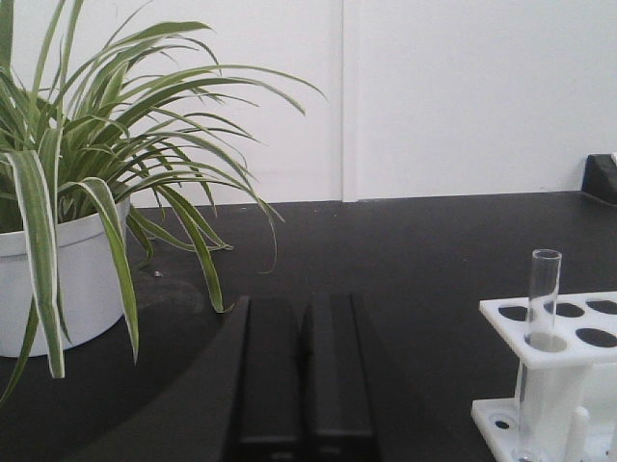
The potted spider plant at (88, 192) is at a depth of 35.1 cm.
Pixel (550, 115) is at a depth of 84.7 cm.
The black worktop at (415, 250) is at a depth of 65.1 cm.
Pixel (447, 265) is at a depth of 60.6 cm.
